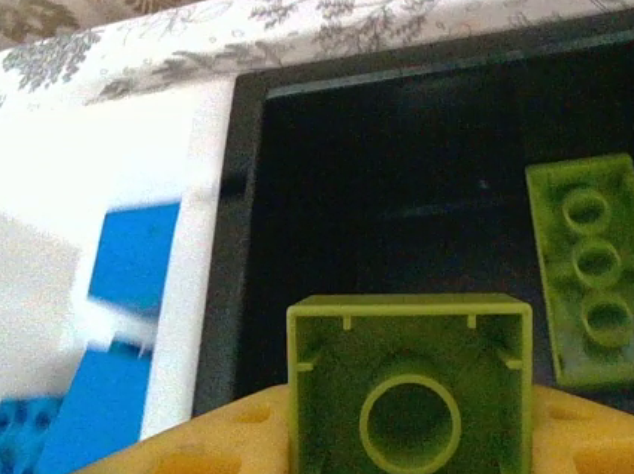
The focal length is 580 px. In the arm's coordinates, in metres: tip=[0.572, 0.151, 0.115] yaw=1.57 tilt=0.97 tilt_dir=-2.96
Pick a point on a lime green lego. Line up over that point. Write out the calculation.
Lime green lego: at (412, 418)
Where the gripper would land: (408, 416)
Gap right in the picture ~ 0.004 m
Gap up in the picture ~ -0.003 m
Picture right, in the arm's axes = (cos(yaw), sin(yaw)) = (cos(1.57), sin(1.57)) = (0.001, 1.000)
Picture up, in the arm's axes = (-sin(yaw), cos(yaw)) = (-1.000, 0.001)
Move = gap right * picture right + gap up * picture up = 0.004 * (0.001, 1.000) + (-0.003) * (-1.000, 0.001) = (0.003, 0.004) m
Target = tip + move = (0.572, 0.151) + (0.003, 0.004) = (0.575, 0.155) m
Length of the move = sqrt(0.003**2 + 0.004**2) = 0.005 m
Lined up before moving (within 0.02 m)? 0.005 < 0.02, so yes
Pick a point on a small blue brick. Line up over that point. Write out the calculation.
Small blue brick: at (130, 270)
Where the gripper would land: (408, 416)
Gap right in the picture ~ -0.106 m
Gap up in the picture ~ 0.057 m
Picture right, in the arm's axes = (cos(yaw), sin(yaw)) = (cos(1.57), sin(1.57)) = (0.001, 1.000)
Picture up, in the arm's axes = (-sin(yaw), cos(yaw)) = (-1.000, 0.001)
Move = gap right * picture right + gap up * picture up = -0.106 * (0.001, 1.000) + 0.057 * (-1.000, 0.001) = (-0.057, -0.106) m
Target = tip + move = (0.572, 0.151) + (-0.057, -0.106) = (0.515, 0.045) m
Length of the move = sqrt((-0.057)**2 + (-0.106)**2) = 0.120 m
Lined up before moving (within 0.02 m)? 0.120 >= 0.02, so no
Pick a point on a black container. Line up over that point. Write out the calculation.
Black container: at (375, 166)
Where the gripper would land: (408, 416)
Gap right in the picture ~ -0.021 m
Gap up in the picture ~ 0.080 m
Picture right, in the arm's axes = (cos(yaw), sin(yaw)) = (cos(1.57), sin(1.57)) = (0.001, 1.000)
Picture up, in the arm's axes = (-sin(yaw), cos(yaw)) = (-1.000, 0.001)
Move = gap right * picture right + gap up * picture up = -0.021 * (0.001, 1.000) + 0.080 * (-1.000, 0.001) = (-0.080, -0.021) m
Target = tip + move = (0.572, 0.151) + (-0.080, -0.021) = (0.492, 0.130) m
Length of the move = sqrt((-0.080)**2 + (-0.021)**2) = 0.083 m
Lined up before moving (within 0.02 m)? 0.083 >= 0.02, so no
